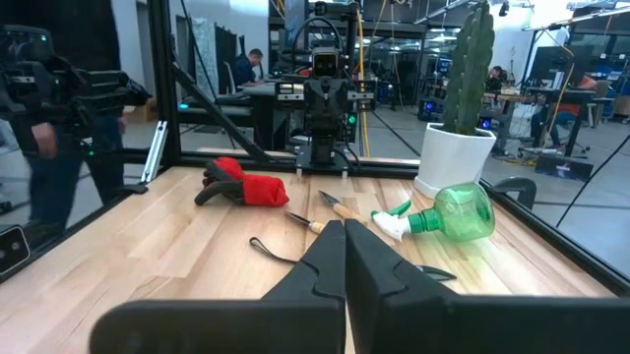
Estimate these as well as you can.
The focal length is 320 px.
Along the camera's viewing axis, the green bottle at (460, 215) is 46.2 centimetres out.
The left-right offset of the green bottle with respect to the end effector is 20.4 centimetres to the right.
